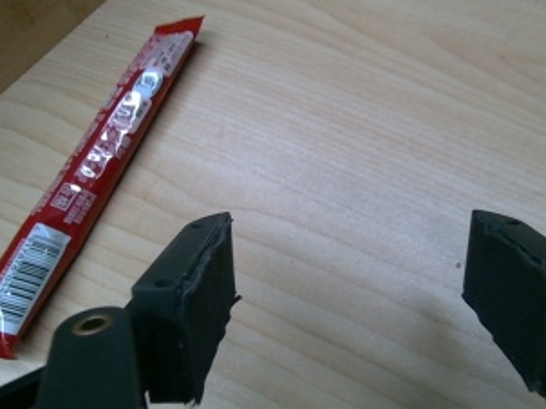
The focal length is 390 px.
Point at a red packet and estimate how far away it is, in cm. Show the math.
Pixel: (51, 237)
Edge pixels: (61, 170), (107, 199)
Size in pixels = √((107 − 61)² + (199 − 170)²) = 54 px
Physical size ≈ 1.9 cm
Distance = focal length × physical size / size in pixels = 390 × 1.9 / 54 = 13.7 cm
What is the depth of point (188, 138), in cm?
15.8
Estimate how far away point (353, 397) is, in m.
0.111
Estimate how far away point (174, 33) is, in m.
0.173
